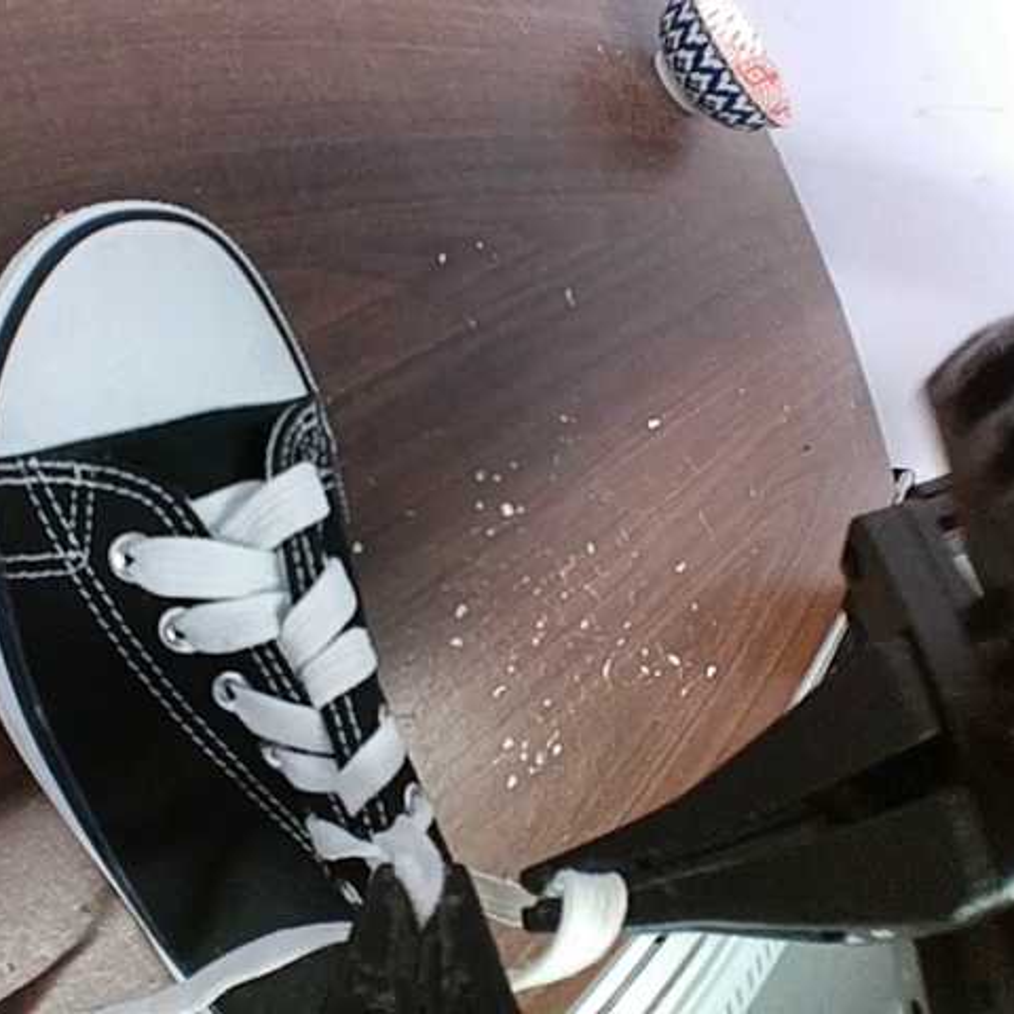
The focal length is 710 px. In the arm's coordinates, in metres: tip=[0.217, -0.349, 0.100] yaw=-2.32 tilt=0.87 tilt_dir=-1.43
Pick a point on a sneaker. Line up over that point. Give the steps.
Sneaker: pixel (148, 554)
Where the gripper would land: (247, 823)
Error right in the picture ≈ -0.027 m
Error up in the picture ≈ 0.054 m
Picture right, in the arm's axes = (cos(yaw), sin(yaw)) = (cos(-2.32), sin(-2.32)) = (-0.681, -0.732)
Picture up, in the arm's axes = (-sin(yaw), cos(yaw)) = (0.732, -0.681)
Move = error right × picture right + error up × picture up = -0.027 × (-0.681, -0.732) + 0.054 × (0.732, -0.681) = (0.058, -0.017) m
Target = tip + move = (0.217, -0.349) + (0.058, -0.017) = (0.275, -0.366) m
Distance to move = √(0.058² + (-0.017)²) = 0.060 m
Lined up before the move (within 0.02 m)? 0.060 ≥ 0.02, so no
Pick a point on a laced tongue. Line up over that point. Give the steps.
Laced tongue: pixel (233, 571)
Where the gripper would land: (247, 823)
Error right in the picture ≈ -0.012 m
Error up in the picture ≈ 0.051 m
Picture right, in the arm's axes = (cos(yaw), sin(yaw)) = (cos(-2.32), sin(-2.32)) = (-0.681, -0.732)
Picture up, in the arm's axes = (-sin(yaw), cos(yaw)) = (0.732, -0.681)
Move = error right × picture right + error up × picture up = -0.012 × (-0.681, -0.732) + 0.051 × (0.732, -0.681) = (0.046, -0.026) m
Target = tip + move = (0.217, -0.349) + (0.046, -0.026) = (0.263, -0.375) m
Distance to move = √(0.046² + (-0.026)²) = 0.053 m
Lined up before the move (within 0.02 m)? 0.053 ≥ 0.02, so no
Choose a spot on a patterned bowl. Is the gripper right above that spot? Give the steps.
Patterned bowl: pixel (712, 62)
Where the gripper would land: (247, 823)
Error right in the picture ≈ 0.230 m
Error up in the picture ≈ 0.362 m
Picture right, in the arm's axes = (cos(yaw), sin(yaw)) = (cos(-2.32), sin(-2.32)) = (-0.681, -0.732)
Picture up, in the arm's axes = (-sin(yaw), cos(yaw)) = (0.732, -0.681)
Move = error right × picture right + error up × picture up = 0.230 × (-0.681, -0.732) + 0.362 × (0.732, -0.681) = (0.108, -0.415) m
Target = tip + move = (0.217, -0.349) + (0.108, -0.415) = (0.325, -0.764) m
Distance to move = √(0.108² + (-0.415)²) = 0.429 m
Lined up (within 0.02 m)? 0.429 ≥ 0.02, so no
